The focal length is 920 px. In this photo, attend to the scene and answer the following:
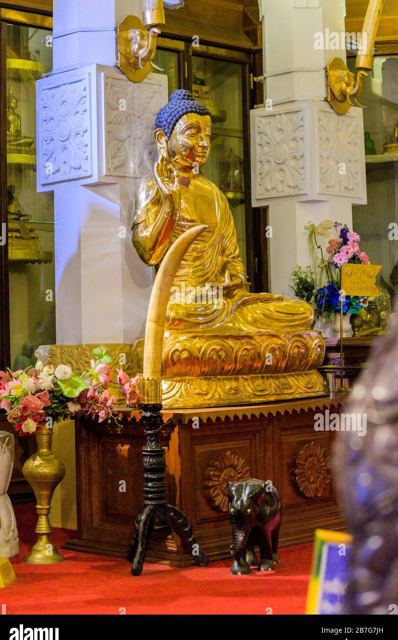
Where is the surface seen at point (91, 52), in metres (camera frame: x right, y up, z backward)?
(-0.52, 1.30, -4.46)

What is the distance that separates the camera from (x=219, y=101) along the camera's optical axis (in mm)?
6452

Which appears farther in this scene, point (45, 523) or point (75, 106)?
point (75, 106)

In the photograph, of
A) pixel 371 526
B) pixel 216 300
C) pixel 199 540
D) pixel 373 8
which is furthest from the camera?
pixel 373 8

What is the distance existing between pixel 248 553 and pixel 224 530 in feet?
1.02

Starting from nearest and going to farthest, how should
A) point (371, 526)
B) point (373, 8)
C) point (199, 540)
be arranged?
point (371, 526) < point (199, 540) < point (373, 8)

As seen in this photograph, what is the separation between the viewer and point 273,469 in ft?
13.1

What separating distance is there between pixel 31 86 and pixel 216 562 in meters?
3.18

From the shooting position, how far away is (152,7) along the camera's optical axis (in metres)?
4.43

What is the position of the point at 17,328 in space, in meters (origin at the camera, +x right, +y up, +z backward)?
(-1.07, -0.05, -5.41)

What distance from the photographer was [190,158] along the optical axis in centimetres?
444

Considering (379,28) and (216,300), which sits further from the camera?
(379,28)

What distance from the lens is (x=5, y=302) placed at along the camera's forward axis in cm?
527

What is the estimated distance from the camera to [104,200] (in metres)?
4.43

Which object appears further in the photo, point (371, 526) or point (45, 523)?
point (45, 523)

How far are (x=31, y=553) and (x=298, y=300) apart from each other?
1.85 metres

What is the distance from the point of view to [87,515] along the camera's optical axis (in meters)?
3.90

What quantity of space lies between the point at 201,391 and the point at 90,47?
1.80 meters

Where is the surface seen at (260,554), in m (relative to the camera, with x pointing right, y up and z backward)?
(0.24, -0.91, -3.60)

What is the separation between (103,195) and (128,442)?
4.16 feet

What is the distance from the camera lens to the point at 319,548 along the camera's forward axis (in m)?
0.77

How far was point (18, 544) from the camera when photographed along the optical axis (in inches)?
156

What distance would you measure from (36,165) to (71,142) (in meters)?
0.45
